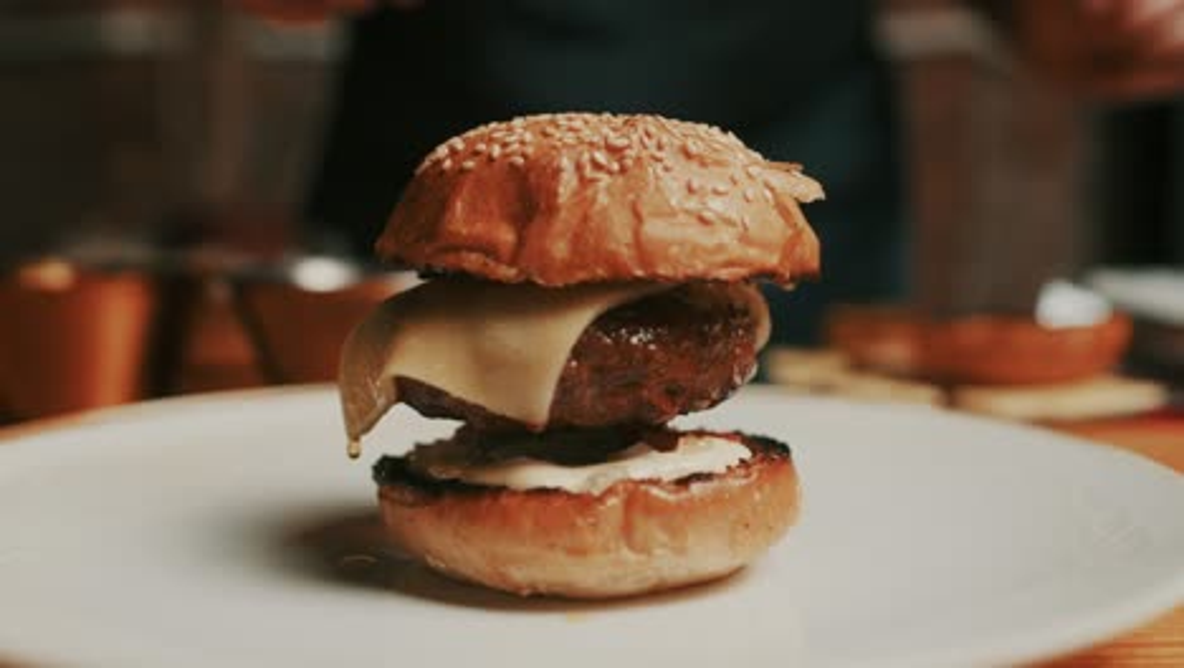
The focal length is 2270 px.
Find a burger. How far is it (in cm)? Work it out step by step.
Position in the image: (583, 352)
Edges: (532, 590), (633, 120)
Span in the image = √((633 - 532)² + (590 - 120)²) = 481 px
Actual span ≈ 12.2 cm
Depth = focal length × actual span / span in the image = 2270 × 12.2 / 481 = 57.6 cm
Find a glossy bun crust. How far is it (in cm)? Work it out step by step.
Position in the image: (605, 206)
Edges: (398, 206), (818, 196)
Span in the image = √((818 - 398)² + (206 - 196)²) = 420 px
Actual span ≈ 10.7 cm
Depth = focal length × actual span / span in the image = 2270 × 10.7 / 420 = 57.8 cm
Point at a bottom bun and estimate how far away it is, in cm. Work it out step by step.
Position in the image: (593, 527)
Edges: (390, 532), (795, 517)
Span in the image = √((795 - 390)² + (532 - 517)²) = 405 px
Actual span ≈ 10.0 cm
Depth = focal length × actual span / span in the image = 2270 × 10.0 / 405 = 56.0 cm
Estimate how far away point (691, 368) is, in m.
0.589
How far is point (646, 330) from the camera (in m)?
0.583
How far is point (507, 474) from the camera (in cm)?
57.1
